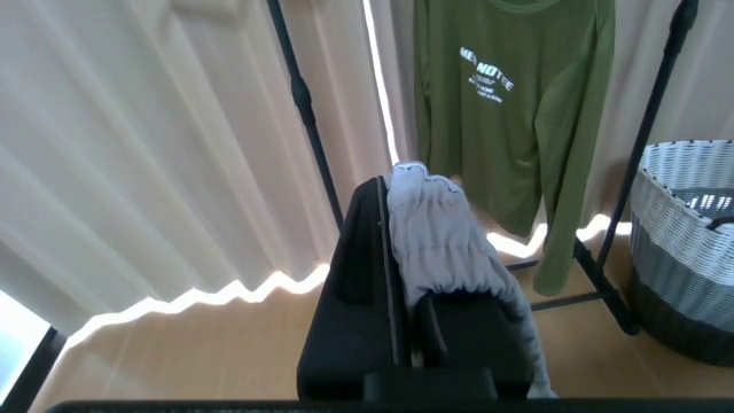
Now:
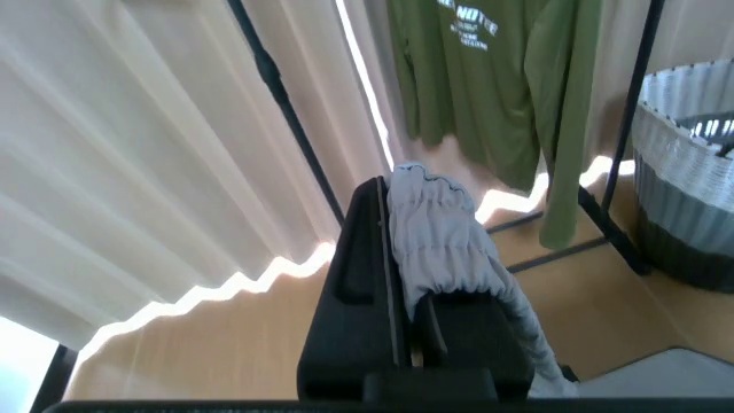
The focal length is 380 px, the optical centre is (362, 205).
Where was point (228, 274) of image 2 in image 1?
[227, 281]
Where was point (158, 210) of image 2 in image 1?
[173, 209]
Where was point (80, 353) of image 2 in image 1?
[69, 340]
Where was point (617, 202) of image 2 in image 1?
[612, 260]
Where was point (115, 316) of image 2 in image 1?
[110, 306]
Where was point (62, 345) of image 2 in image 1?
[53, 329]
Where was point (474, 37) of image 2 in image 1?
[490, 91]
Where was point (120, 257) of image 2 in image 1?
[128, 249]
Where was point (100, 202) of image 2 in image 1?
[120, 194]
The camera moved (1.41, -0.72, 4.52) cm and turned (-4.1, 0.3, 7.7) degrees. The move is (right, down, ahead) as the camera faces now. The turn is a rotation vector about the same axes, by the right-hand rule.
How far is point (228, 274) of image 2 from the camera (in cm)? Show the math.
Same point in image 1: (227, 281)
Lens distortion: small
With the camera's turn undone = (227, 281) rotated by (4.1, -0.3, -7.7) degrees = (236, 271)
Disparity in x = 236 - 228 = 8 px, too small to triangulate
Depth ≈ 136.9 cm
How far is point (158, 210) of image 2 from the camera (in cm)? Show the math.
Same point in image 1: (173, 209)
Lens distortion: small
With the camera's turn undone = (173, 209) rotated by (4.1, -0.3, -7.7) degrees = (171, 207)
Disparity in x = 171 - 158 = 13 px
Pixels from centre = 171 - 362 = -191 px
Depth = (focal length * move right - pixels from centre * move ahead) / disparity = (380 * 1.41 - (-191) * 4.52) / 13 = (535.8 - (-863.32)) / 13 = 1399.12 / 13 = 107.6 cm
